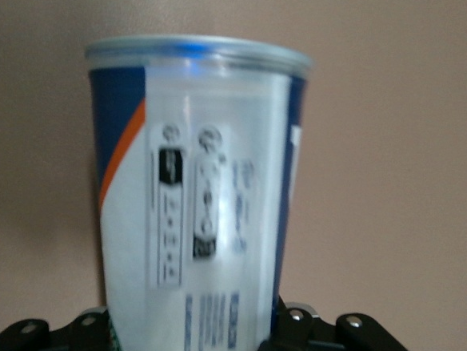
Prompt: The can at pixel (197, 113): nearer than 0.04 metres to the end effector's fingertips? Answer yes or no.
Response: No

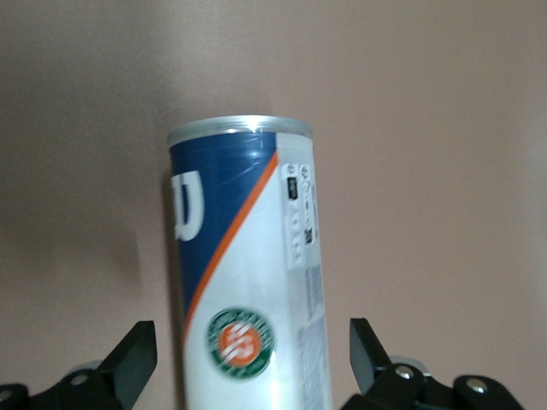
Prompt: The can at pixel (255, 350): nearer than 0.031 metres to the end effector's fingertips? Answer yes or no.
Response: Yes

